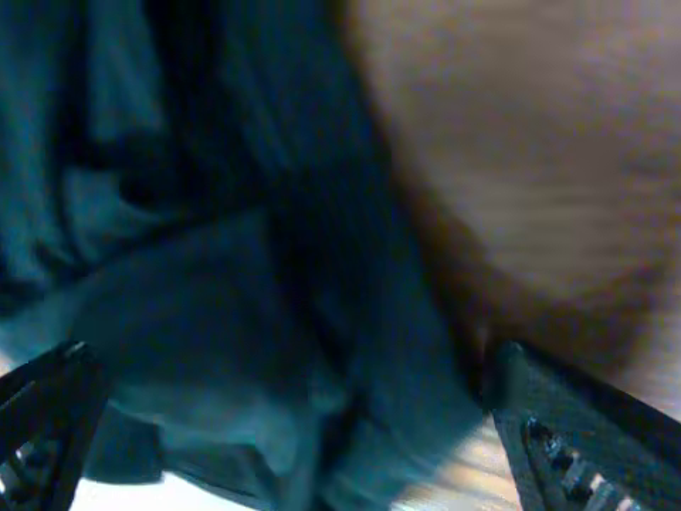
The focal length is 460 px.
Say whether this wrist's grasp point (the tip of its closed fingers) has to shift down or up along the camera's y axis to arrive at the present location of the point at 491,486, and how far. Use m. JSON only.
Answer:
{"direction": "down", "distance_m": 0.022}

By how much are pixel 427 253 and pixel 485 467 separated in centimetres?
5.6

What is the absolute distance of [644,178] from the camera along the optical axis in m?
0.076

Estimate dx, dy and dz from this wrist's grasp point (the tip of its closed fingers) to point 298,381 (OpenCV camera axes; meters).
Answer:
(0.000, -0.006, 0.011)

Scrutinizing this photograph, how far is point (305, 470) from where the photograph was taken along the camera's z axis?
113 mm

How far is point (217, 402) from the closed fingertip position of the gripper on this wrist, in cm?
2.3

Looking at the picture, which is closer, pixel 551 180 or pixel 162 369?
pixel 551 180

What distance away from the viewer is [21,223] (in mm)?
160

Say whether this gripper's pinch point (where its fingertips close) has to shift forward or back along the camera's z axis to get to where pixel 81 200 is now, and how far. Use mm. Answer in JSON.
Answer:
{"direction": "forward", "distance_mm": 29}

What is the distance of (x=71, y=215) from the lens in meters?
0.130

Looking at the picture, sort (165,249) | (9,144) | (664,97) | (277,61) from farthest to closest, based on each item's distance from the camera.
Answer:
(9,144), (165,249), (277,61), (664,97)

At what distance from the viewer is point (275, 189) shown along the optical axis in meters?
0.104

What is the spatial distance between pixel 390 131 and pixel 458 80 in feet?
0.051

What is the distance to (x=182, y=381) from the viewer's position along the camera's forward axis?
4.24 inches

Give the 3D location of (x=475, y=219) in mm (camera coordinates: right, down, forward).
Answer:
(26, -7, 91)

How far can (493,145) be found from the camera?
8.5 centimetres

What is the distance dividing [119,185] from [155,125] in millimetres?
18

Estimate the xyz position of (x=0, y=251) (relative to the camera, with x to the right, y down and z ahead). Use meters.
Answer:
(-0.144, -0.001, 0.181)

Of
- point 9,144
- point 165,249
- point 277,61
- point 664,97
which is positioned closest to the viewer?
point 664,97

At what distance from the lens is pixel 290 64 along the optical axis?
9.1 cm

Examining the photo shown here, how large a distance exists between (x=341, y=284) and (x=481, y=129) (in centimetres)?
4.3

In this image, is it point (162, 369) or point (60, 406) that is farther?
point (162, 369)

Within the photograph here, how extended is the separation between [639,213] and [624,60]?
0.078 ft

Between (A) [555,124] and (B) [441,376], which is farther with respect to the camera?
(B) [441,376]

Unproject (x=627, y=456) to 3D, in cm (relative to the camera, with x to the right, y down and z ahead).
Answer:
(3.8, 2.7, 6.5)

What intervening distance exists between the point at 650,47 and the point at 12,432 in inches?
4.28

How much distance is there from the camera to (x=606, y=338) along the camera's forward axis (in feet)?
0.290
